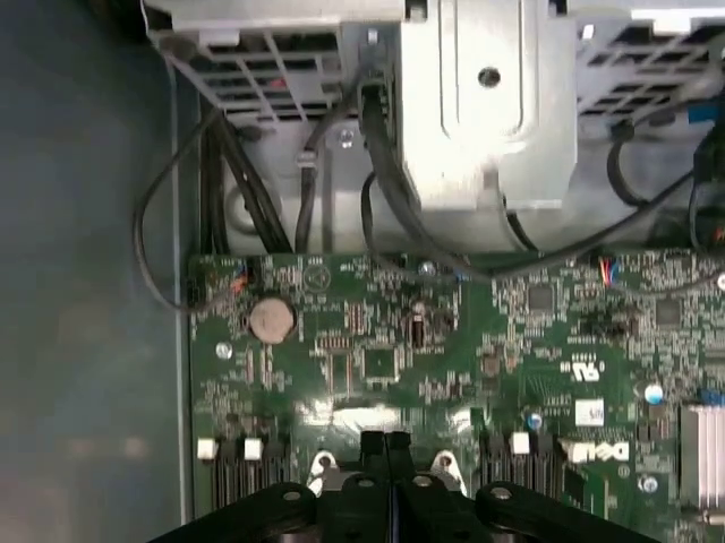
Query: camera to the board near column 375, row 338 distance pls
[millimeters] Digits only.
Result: 207
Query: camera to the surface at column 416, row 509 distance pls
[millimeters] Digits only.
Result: 101
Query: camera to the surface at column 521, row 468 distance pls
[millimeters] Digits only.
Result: 203
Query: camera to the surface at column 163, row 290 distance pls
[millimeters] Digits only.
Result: 189
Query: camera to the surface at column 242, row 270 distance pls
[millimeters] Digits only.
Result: 189
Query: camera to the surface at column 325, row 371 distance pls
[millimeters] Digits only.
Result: 208
